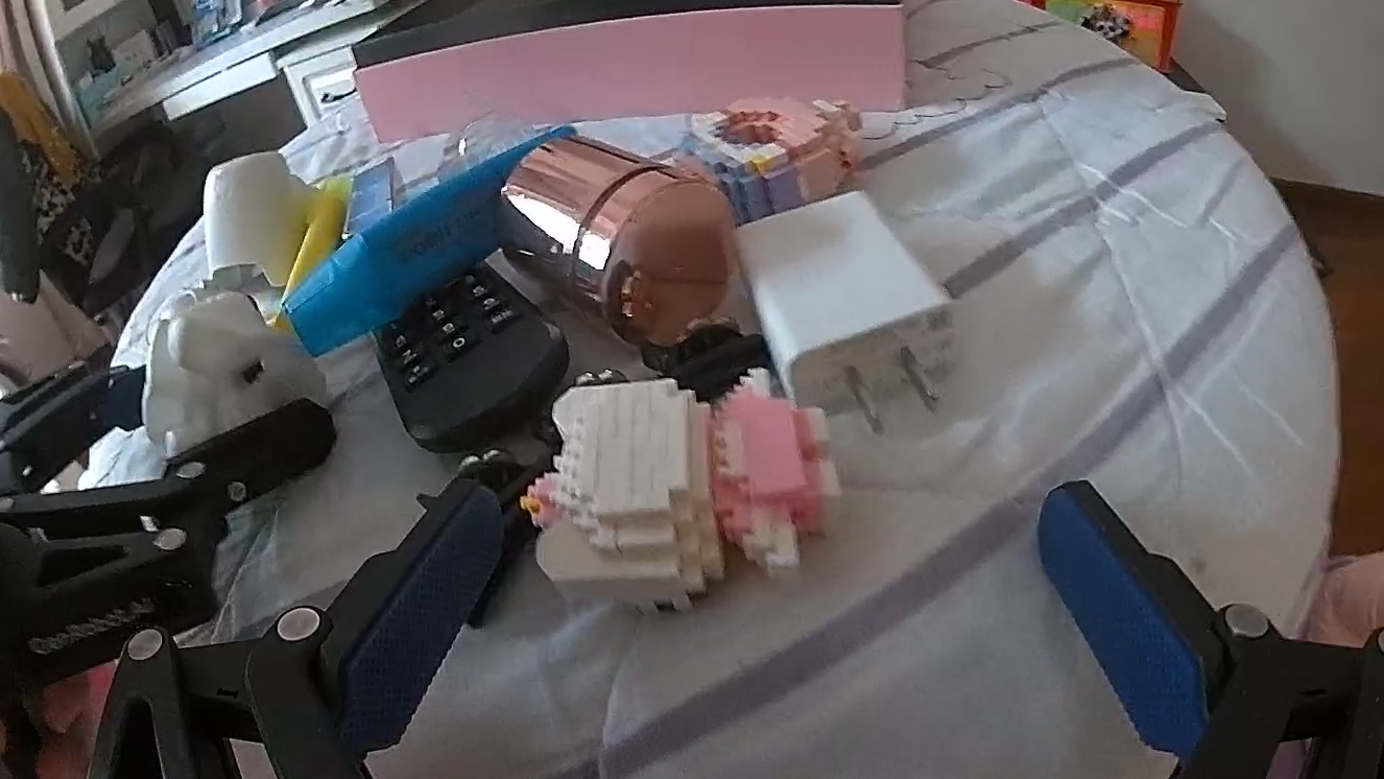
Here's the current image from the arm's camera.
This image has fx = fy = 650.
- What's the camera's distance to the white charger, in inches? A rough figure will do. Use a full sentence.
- In this image, the depth of the white charger is roughly 5 in.
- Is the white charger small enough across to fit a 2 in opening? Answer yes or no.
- Yes
